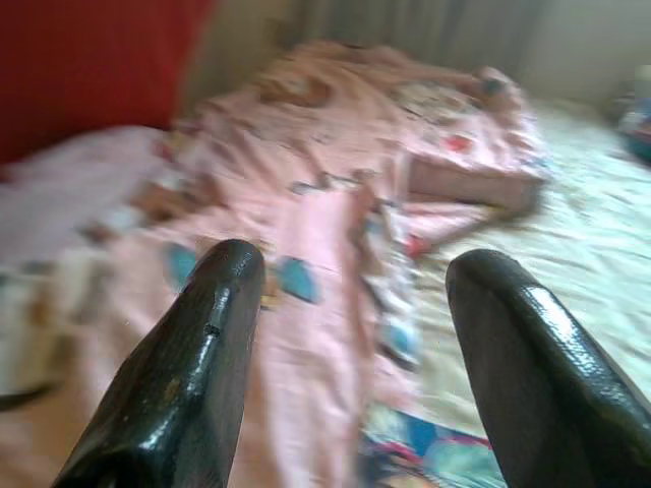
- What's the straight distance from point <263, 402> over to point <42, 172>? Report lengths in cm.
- 32.2 centimeters
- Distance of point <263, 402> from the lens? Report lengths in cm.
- 29.8 centimeters
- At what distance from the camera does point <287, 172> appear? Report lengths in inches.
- 23.9 inches
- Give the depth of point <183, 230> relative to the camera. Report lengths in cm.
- 36.1 centimeters
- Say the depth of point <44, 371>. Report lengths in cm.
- 26.3 centimeters
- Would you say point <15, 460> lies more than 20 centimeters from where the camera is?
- yes
